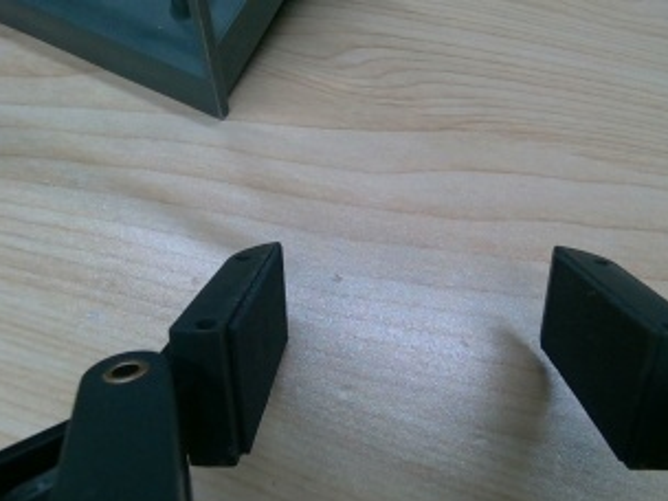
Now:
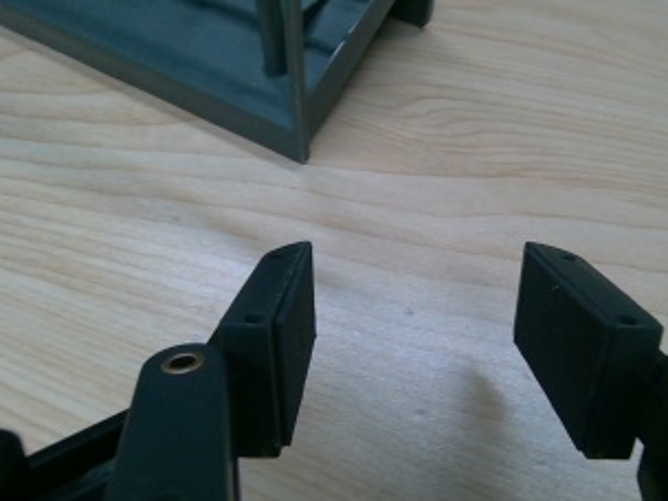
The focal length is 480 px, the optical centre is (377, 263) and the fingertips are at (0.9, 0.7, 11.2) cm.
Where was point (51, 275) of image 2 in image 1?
out of view
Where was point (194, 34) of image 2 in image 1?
out of view
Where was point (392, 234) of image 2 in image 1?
[320, 193]
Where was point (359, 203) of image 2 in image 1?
[284, 161]
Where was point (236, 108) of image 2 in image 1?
[143, 57]
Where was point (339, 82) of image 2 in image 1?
[259, 28]
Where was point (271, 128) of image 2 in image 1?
[183, 79]
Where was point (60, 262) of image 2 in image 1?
out of view
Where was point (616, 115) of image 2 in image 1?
[563, 65]
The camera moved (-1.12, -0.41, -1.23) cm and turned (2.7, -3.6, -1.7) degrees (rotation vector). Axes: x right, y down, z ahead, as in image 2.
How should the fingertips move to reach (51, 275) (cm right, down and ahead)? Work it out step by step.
In image 1: out of view, so can't triangulate
Depth by eye ≈ 13.0 cm
Right of the camera = (x − centre x) × depth / focal length = (51 − 377) × 13.0 / 480 = -8.8 cm
Down from the camera = (y − centre y) × depth / focal length = (275 − 263) × 13.0 / 480 = 0.3 cm
Offset = (right, down, depth) − fingertips = (-8.8, 0.3, 13.0) − (0.9, 0.7, 11.2) = (-9.7, -0.4, 1.8) cm
Would the fingertips close on that exact spot? no
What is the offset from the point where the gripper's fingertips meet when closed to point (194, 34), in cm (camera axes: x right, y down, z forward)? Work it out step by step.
In image 1: out of view, so can't triangulate
Depth by eye ≈ 15.9 cm
Right of the camera = (x − centre x) × depth / focal length = (194 − 377) × 15.9 / 480 = -6.1 cm
Down from the camera = (y − centre y) × depth / focal length = (34 − 263) × 15.9 / 480 = -7.6 cm
Offset = (right, down, depth) − fingertips = (-6.1, -7.6, 15.9) − (0.9, 0.7, 11.2) = (-7.0, -8.3, 4.7) cm
Would the fingertips close on that exact spot? no
